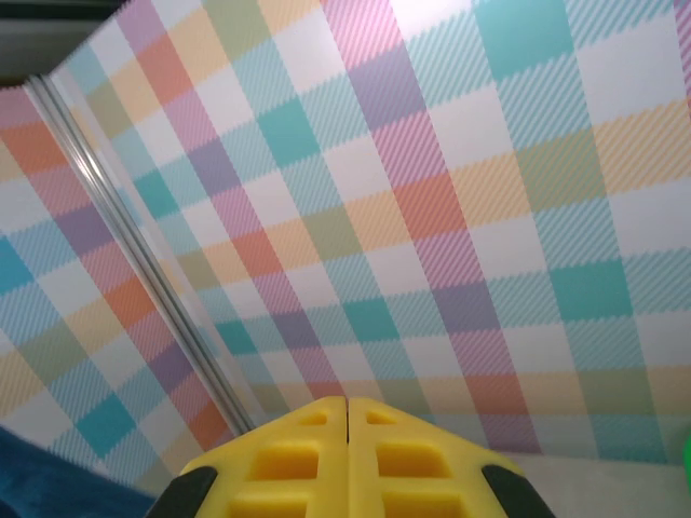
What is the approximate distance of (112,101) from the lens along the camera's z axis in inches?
30.92

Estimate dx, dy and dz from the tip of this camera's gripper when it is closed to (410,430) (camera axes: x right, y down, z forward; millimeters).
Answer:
(11, -5, -19)

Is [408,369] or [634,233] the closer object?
[634,233]

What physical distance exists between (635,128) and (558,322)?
27.7cm

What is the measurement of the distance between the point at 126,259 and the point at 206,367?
0.313 m

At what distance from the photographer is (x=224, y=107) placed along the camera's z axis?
2.267 ft

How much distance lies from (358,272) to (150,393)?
542 millimetres

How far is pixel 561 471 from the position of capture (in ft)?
2.221

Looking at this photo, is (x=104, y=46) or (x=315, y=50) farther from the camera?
(x=104, y=46)

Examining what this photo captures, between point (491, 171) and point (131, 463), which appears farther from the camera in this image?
point (131, 463)

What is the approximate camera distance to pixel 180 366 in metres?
0.980

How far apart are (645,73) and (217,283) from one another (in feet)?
2.549

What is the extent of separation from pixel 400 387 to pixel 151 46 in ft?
2.432

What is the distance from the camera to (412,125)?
57.7cm

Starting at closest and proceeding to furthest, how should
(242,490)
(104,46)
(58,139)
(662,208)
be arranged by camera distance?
(242,490) < (662,208) < (104,46) < (58,139)

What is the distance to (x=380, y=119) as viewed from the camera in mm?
592

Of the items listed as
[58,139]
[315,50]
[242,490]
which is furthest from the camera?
[58,139]

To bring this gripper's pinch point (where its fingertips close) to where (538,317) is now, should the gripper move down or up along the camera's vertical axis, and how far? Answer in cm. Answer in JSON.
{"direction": "down", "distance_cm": 5.0}

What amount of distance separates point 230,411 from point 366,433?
1.082 m

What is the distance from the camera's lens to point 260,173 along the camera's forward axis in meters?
0.719

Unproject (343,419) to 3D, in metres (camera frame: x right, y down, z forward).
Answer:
(0.001, 0.030, 0.079)

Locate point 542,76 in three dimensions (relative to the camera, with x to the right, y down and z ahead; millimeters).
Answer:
(235, -214, 489)

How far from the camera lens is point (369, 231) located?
68.2 centimetres

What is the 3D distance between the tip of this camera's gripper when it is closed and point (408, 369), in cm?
71.4

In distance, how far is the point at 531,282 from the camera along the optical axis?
0.605 m

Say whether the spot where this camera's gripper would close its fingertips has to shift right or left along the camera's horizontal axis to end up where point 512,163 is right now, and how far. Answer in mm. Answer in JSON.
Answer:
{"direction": "right", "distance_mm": 220}

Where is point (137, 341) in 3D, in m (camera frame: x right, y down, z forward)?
(-0.433, 0.173, 0.900)
